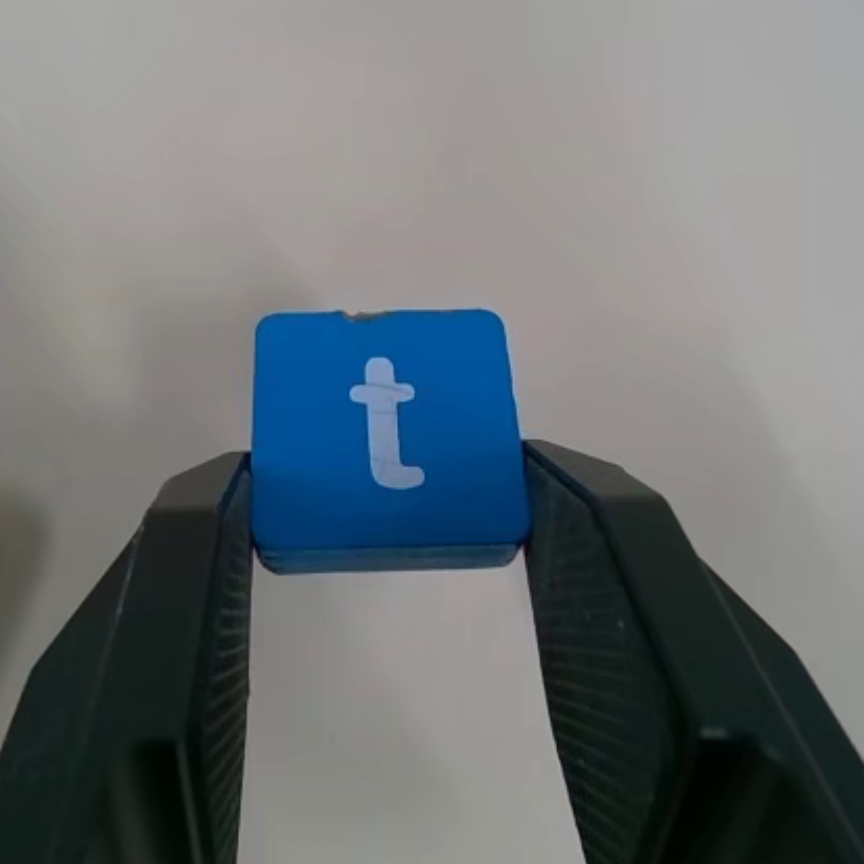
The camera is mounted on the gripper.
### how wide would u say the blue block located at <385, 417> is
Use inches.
1.2in

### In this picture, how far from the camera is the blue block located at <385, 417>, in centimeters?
9.9cm

